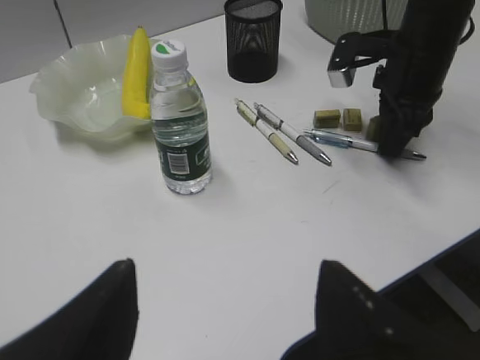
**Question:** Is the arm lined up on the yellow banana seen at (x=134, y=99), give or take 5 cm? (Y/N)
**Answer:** N

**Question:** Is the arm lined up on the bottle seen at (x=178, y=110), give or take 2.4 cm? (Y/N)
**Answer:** N

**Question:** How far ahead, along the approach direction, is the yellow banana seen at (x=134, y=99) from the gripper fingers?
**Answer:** about 435 mm

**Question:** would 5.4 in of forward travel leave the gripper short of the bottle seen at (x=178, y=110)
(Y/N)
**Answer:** Y

